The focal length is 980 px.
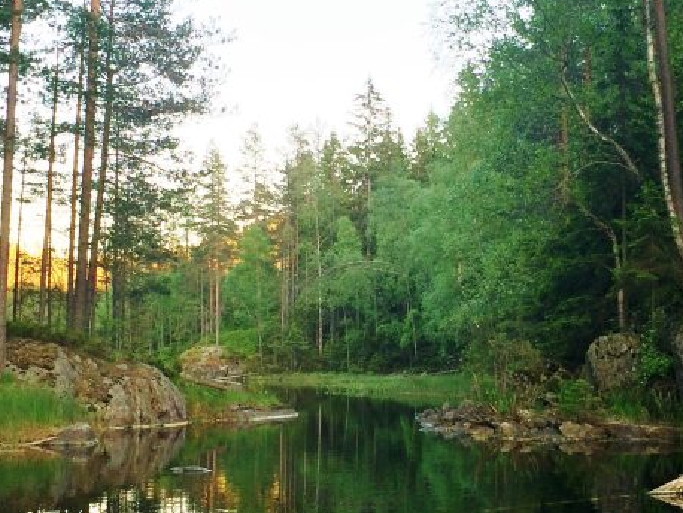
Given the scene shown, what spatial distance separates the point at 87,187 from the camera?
30.9 meters

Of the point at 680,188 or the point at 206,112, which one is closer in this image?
the point at 680,188

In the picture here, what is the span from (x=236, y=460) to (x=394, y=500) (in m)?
6.58

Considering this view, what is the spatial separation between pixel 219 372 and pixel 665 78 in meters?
43.4

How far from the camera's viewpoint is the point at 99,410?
27.2m

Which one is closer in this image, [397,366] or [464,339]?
[464,339]

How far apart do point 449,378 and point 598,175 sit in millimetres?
30701

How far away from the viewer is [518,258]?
33.8 meters

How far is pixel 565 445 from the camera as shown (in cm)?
2451

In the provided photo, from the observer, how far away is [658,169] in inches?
1103

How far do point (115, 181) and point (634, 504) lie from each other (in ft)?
88.3

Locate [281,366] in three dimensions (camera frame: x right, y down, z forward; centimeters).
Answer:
(-471, 865, 7745)

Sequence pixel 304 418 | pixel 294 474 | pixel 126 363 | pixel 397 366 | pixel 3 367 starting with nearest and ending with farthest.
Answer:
pixel 294 474 → pixel 3 367 → pixel 126 363 → pixel 304 418 → pixel 397 366

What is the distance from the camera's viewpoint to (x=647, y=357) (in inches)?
991

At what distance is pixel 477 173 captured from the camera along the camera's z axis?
3826 cm

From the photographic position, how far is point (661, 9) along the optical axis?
25325 mm

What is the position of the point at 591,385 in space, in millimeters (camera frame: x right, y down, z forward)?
(7030, 3624, 27250)

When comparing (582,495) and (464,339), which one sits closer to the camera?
(582,495)

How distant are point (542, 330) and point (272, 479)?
45.7ft

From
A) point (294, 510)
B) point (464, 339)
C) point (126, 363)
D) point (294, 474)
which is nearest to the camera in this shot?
point (294, 510)

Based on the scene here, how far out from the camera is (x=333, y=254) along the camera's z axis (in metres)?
74.9

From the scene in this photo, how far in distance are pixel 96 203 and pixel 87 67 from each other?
5.00 meters

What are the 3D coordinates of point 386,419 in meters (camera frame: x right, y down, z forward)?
(1.70, 6.03, 36.10)
